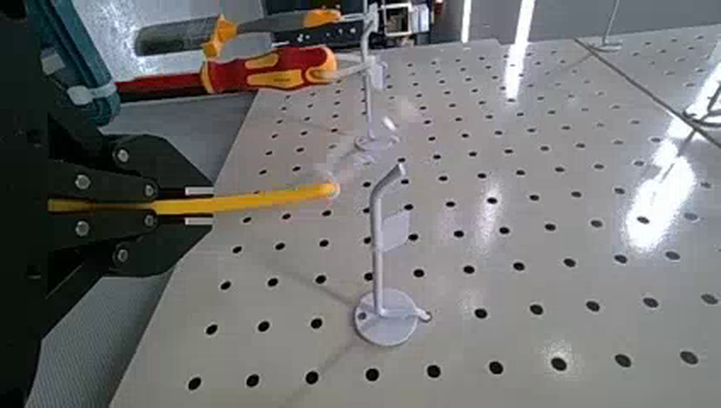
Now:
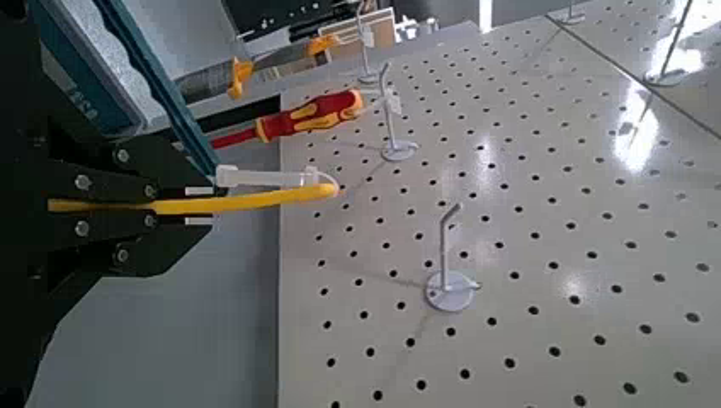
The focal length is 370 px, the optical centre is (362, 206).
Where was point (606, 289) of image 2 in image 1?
[607, 358]
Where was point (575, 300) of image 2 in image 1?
[560, 364]
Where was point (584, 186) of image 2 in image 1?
[594, 217]
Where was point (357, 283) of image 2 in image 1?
[271, 282]
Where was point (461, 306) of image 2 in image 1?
[396, 341]
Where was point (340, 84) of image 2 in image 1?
hidden
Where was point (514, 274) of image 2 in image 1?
[480, 311]
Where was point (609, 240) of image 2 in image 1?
[619, 291]
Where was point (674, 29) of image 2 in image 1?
out of view
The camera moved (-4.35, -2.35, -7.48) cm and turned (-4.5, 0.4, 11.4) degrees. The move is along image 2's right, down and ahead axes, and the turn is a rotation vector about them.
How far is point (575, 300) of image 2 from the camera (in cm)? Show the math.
Same point in image 1: (560, 364)
Lens distortion: small
Corrected for the turn = (560, 364) rotated by (4.5, -0.4, -11.4) degrees = (575, 290)
Parallax in y = 290 − 300 = -10 px
Pixels from centre = 290 − 206 = 84 px
Depth = (focal length × move down − pixels from centre × move ahead) ÷ parallax = (370 × (-2.35) − 84 × (-7.48)) ÷ (-10) = (-869.5 − (-628.32)) ÷ (-10) = -241.18 ÷ (-10) = 24.1 cm
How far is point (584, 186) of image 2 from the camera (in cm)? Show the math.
Same point in image 1: (594, 217)
Lens distortion: small
Corrected for the turn = (594, 217) rotated by (4.5, -0.4, -11.4) degrees = (586, 142)
Parallax in y = 142 − 186 = -44 px
Pixels from centre = 142 − 206 = -64 px
Depth = (focal length × move down − pixels from centre × move ahead) ÷ parallax = (370 × (-2.35) − (-64) × (-7.48)) ÷ (-44) = (-869.5 − 478.72) ÷ (-44) = -1348.22 ÷ (-44) = 30.6 cm
